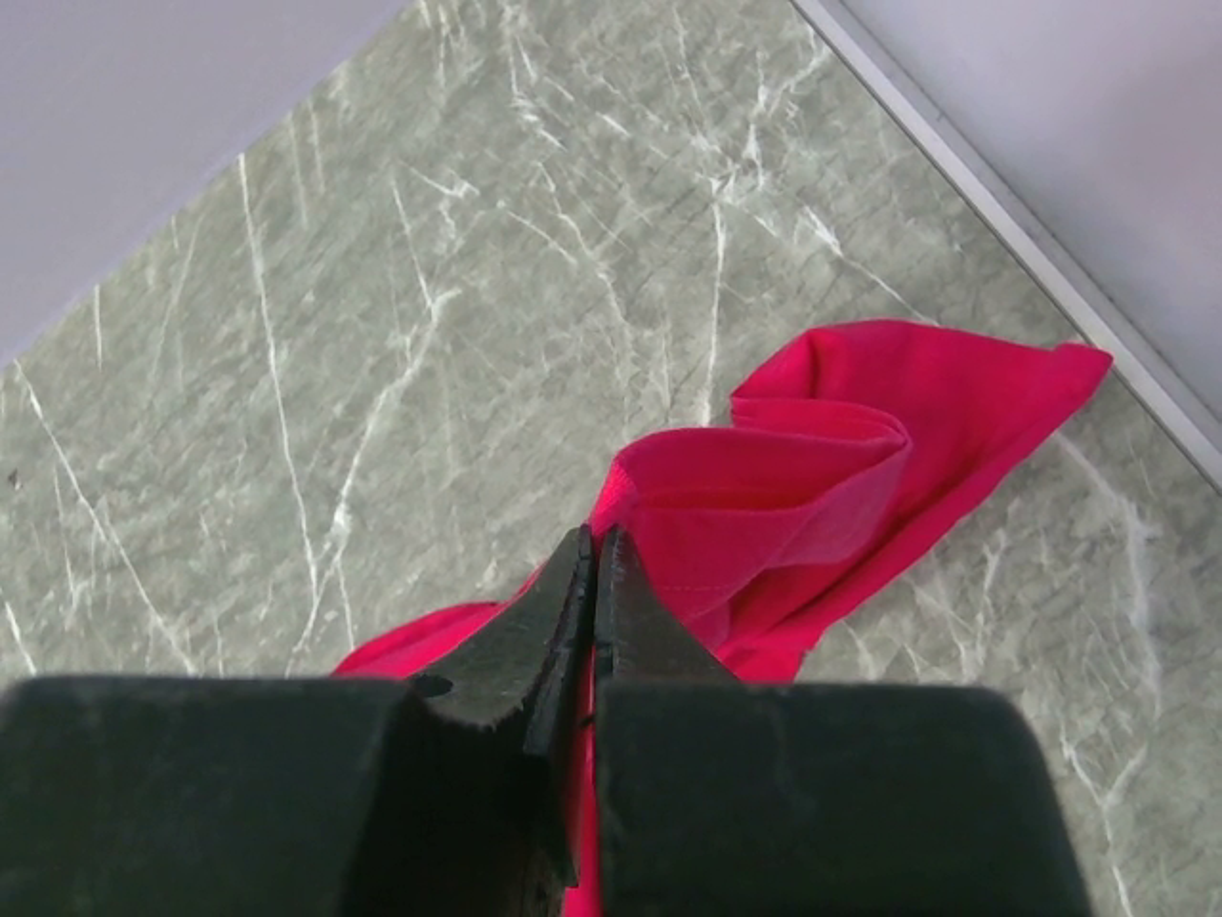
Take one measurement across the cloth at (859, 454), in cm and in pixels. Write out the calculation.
Real size ≈ 10.7 cm
Edge pixels: (770, 359), (937, 537)
Size in pixels = √((937 − 770)² + (537 − 359)²) = 244 px
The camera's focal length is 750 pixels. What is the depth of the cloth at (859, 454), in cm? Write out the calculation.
Distance = focal length × real size / size in pixels = 750 × 10.7 / 244 = 32.9 cm
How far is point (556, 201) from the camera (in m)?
0.42
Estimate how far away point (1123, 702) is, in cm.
29.8
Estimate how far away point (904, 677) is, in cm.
32.6
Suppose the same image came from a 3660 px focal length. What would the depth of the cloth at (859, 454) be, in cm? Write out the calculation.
Distance = focal length × real size / size in pixels = 3660 × 10.7 / 244 = 160.5 cm
